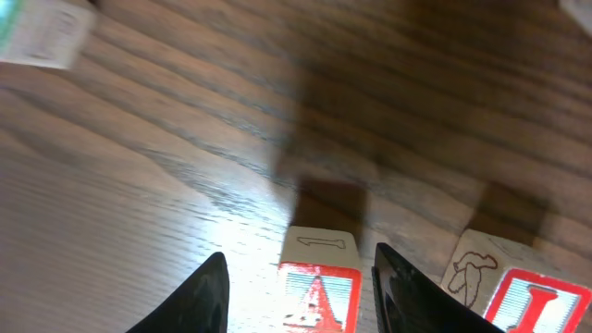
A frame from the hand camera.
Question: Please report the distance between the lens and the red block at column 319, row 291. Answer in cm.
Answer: About 10.5 cm

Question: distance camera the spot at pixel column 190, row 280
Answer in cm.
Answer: About 7.5 cm

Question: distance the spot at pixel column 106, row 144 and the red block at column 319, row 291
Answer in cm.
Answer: About 11.0 cm

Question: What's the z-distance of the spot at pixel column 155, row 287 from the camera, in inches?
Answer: About 5.7 in

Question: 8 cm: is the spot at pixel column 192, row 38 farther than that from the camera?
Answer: Yes

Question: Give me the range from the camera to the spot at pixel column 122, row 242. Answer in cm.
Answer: About 14.1 cm

